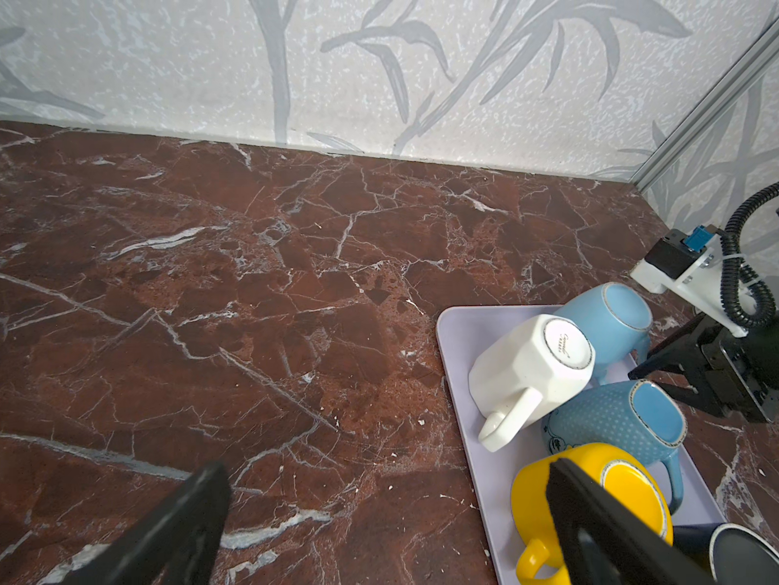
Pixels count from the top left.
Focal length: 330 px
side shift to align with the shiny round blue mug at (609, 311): right by 22.5 centimetres
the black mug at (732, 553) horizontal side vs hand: right
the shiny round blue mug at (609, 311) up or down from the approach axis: down
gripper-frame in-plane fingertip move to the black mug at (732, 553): right by 24.8 centimetres, down by 17.4 centimetres
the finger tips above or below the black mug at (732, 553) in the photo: above
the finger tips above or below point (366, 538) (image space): above
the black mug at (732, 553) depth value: 23.5 centimetres
